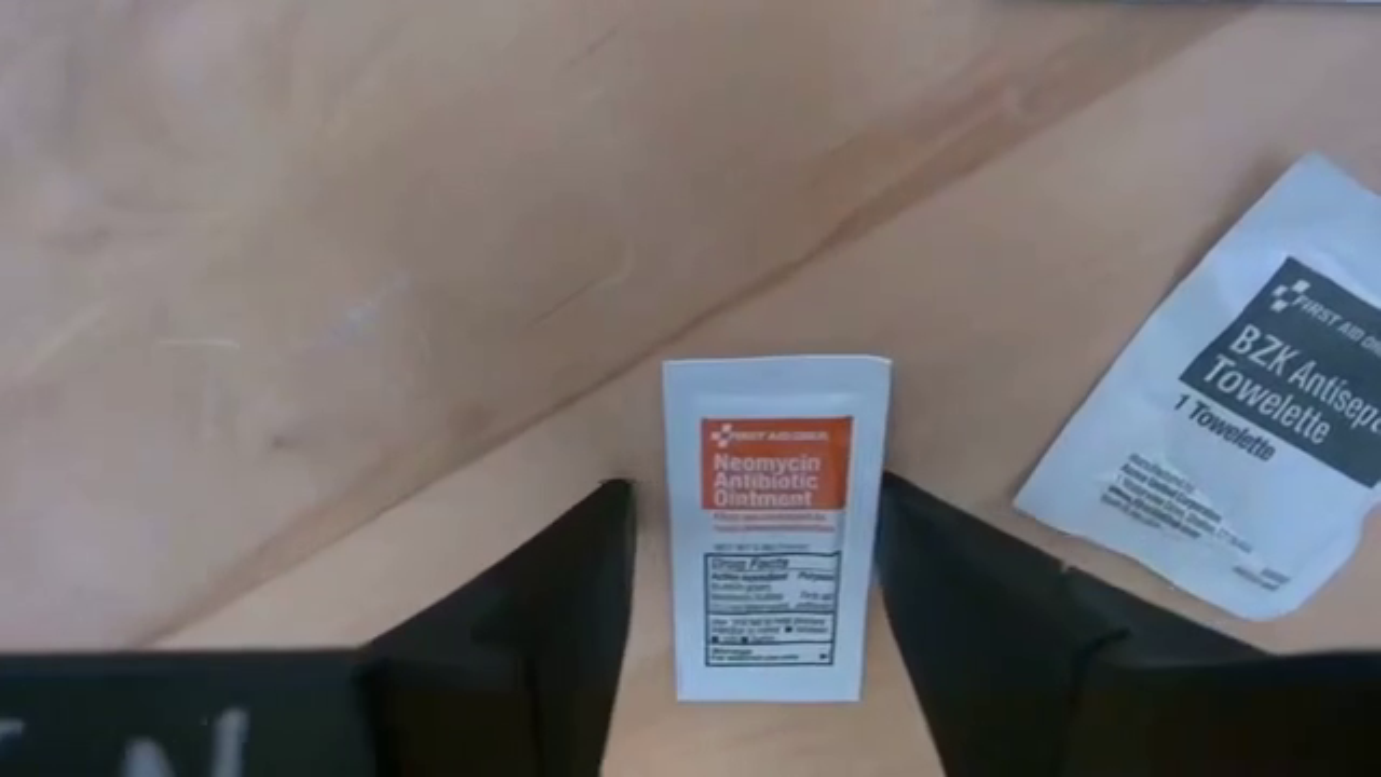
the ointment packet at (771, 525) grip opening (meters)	0.030
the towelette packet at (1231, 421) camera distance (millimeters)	95
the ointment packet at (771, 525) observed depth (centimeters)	10.4
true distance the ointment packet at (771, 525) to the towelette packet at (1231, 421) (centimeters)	6.5
